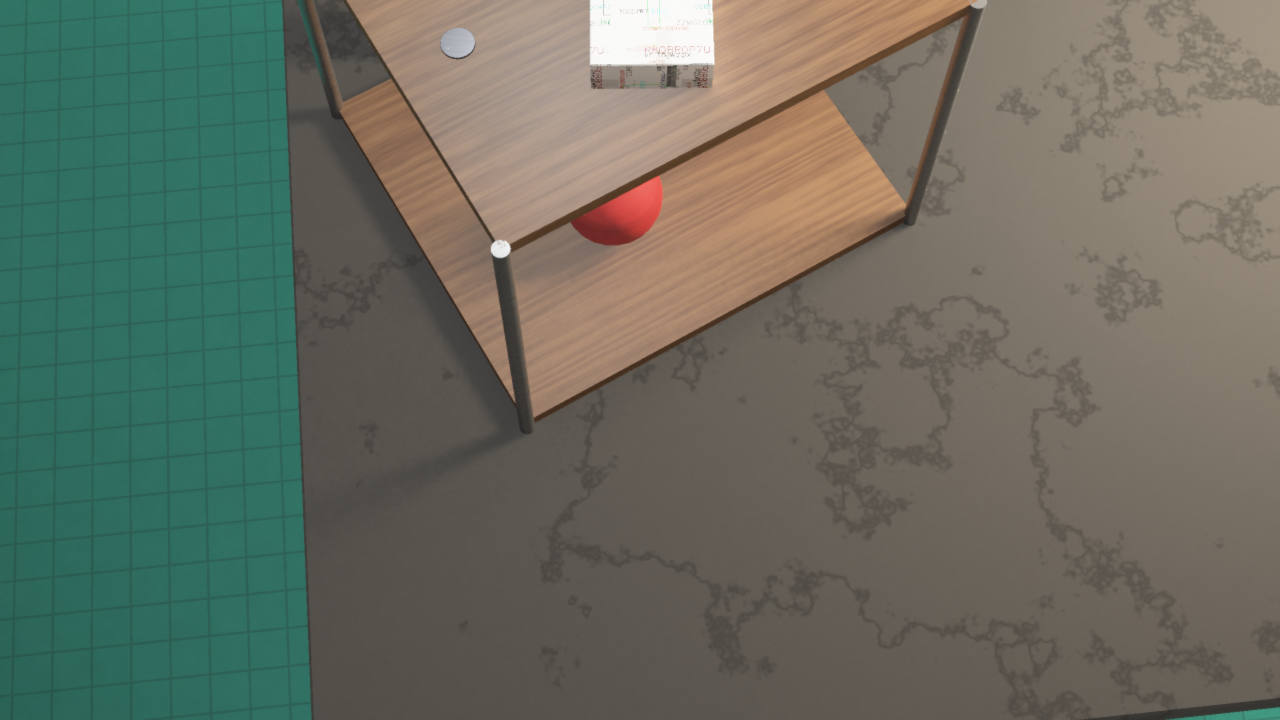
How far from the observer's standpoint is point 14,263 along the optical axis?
7.936 ft

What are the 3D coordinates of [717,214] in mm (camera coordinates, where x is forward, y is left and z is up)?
(1447, -61, 114)

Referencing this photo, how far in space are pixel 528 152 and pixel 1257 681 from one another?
0.65 metres

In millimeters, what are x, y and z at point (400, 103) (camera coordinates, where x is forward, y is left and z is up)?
(1483, 193, 207)

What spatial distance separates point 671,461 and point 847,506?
0.444 feet

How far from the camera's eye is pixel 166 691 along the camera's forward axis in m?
2.21

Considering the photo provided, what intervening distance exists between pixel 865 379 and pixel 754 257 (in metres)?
0.13

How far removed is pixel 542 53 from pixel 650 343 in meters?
0.32

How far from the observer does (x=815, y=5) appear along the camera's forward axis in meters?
1.17

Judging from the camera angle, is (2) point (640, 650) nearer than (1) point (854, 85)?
Yes

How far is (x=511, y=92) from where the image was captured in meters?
1.15

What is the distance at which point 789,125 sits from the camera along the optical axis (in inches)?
58.17

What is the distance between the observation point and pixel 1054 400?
55.20 inches

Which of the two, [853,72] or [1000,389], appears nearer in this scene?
[853,72]

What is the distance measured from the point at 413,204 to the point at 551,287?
13.1 cm

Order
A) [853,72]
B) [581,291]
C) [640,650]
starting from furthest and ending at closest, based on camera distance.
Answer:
[581,291]
[640,650]
[853,72]

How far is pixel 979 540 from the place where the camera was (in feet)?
4.46

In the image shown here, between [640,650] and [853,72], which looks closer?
[853,72]

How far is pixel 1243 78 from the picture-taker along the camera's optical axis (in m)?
1.51

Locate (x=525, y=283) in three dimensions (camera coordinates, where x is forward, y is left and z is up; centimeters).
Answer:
(142.3, 8.9, 5.9)

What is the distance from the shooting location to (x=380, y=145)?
1.47 meters

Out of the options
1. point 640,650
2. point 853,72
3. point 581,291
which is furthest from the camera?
point 581,291

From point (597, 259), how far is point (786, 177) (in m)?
0.17
